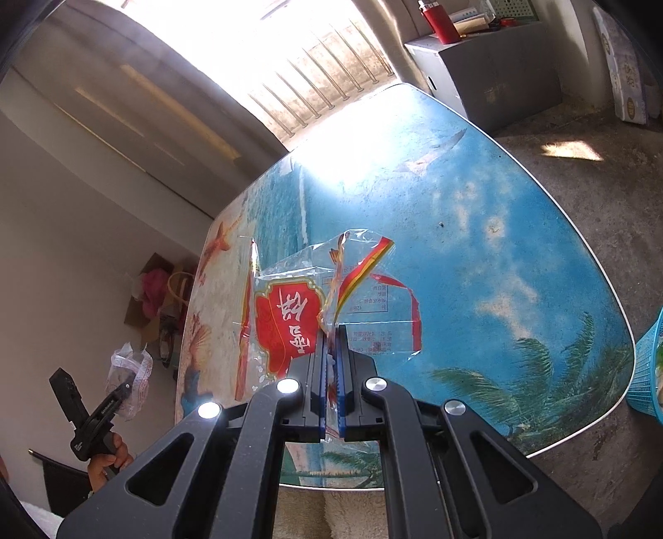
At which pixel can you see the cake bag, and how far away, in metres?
[129,377], 0.250 metres

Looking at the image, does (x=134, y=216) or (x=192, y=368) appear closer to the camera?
(x=192, y=368)

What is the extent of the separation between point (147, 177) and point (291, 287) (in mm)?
1472

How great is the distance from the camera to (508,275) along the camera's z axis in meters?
0.163

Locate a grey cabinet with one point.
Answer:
(489, 62)

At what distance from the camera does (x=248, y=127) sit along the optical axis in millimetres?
953

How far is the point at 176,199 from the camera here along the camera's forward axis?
1.223 meters

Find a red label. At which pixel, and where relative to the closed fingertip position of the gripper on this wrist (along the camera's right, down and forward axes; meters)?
[286,324], offset (-0.024, -0.010, 0.006)

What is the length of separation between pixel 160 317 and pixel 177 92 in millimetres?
1124

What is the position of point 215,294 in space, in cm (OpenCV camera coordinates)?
(-21.2, 3.6, 44.2)

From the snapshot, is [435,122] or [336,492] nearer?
[336,492]

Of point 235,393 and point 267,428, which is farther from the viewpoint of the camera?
point 235,393

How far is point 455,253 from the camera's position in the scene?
0.658 feet

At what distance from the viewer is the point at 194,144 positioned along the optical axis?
1.039 metres

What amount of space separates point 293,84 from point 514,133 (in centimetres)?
179.8

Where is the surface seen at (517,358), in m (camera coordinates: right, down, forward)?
(0.129, 0.058, 0.134)

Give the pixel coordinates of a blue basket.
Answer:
(649, 373)

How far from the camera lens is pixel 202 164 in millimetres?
1131

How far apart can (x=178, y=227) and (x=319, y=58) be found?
1.690 m

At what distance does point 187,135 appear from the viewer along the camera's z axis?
0.995m

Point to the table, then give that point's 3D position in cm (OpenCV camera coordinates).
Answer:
[477, 257], at (12.1, -1.4, 18.6)

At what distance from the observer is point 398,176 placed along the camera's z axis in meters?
0.284
